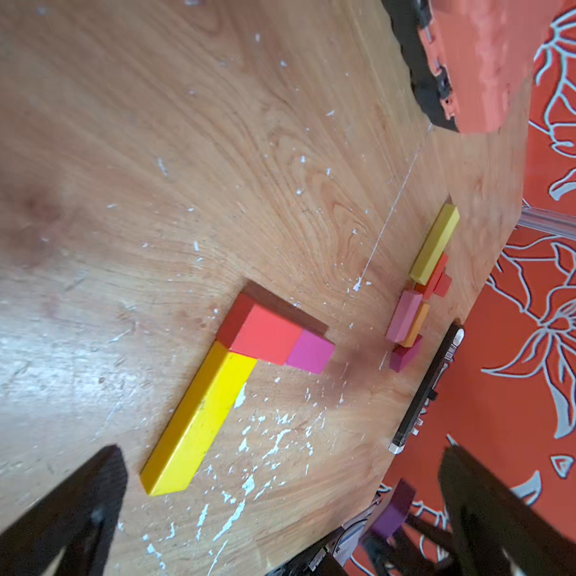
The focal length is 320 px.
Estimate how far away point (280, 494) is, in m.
0.348
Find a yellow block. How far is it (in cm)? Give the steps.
Position in the image: (225, 368)
Edge pixels: (155, 495), (235, 352)
Size in the image = sqrt((235 - 155)^2 + (495 - 352)^2) = 164 px
Actual size ≈ 9.0 cm
Distance = focal length * actual size / size in the image = 320 * 9.0 / 164 = 17.6 cm
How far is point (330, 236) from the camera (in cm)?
24.0
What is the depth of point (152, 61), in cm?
11.9
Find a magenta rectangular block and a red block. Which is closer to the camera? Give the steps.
Magenta rectangular block: at (312, 353), depth ≈ 25.4 cm
Red block: at (258, 334), depth ≈ 19.8 cm
Comparison: 19.8 < 25.4
Closer: red block
